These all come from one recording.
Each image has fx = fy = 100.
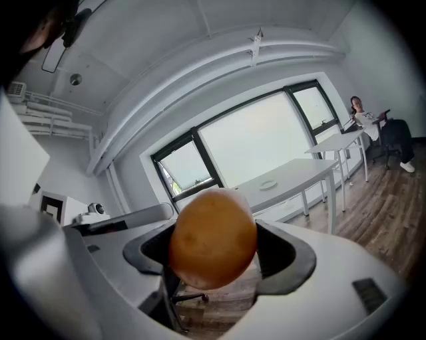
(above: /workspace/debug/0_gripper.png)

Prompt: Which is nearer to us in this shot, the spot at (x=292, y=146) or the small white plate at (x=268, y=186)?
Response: the small white plate at (x=268, y=186)

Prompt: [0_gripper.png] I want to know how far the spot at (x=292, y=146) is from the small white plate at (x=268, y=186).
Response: 1.12m

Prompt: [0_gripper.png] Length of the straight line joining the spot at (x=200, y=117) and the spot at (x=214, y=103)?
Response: 0.27m

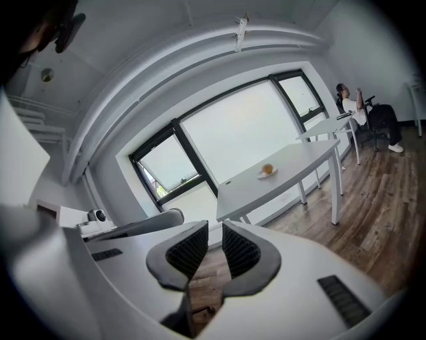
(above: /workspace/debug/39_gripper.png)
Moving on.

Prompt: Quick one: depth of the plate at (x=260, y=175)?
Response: 0.67m

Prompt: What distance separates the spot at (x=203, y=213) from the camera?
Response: 1.44m

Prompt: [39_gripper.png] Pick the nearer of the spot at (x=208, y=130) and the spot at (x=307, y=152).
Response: the spot at (x=307, y=152)

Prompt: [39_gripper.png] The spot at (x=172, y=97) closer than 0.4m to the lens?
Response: no

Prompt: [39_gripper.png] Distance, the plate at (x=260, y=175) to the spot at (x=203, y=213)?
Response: 1.11m

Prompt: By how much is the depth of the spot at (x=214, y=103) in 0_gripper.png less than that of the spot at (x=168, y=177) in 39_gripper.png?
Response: 0.48m

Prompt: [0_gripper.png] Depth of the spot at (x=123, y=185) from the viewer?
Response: 1.50m

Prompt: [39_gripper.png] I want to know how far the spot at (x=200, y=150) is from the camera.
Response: 1.35m

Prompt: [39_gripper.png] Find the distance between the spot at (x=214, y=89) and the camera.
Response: 1.03m

